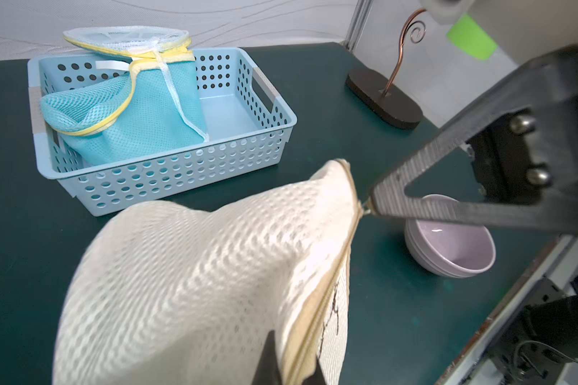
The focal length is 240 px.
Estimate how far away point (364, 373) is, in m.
0.269
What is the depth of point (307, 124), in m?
0.489
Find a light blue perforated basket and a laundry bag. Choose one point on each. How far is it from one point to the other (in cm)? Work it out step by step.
Light blue perforated basket: pixel (102, 186), depth ≈ 26.3 cm
Laundry bag: pixel (131, 116), depth ≈ 29.3 cm
Difference in the image plane ≈ 8.3 cm
Depth difference = 29.3 - 26.3 = 3.0 cm
Distance = √(difference in the image plane² + depth difference²) = √(8.3² + 3.0²) = 8.8 cm
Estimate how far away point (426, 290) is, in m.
0.342
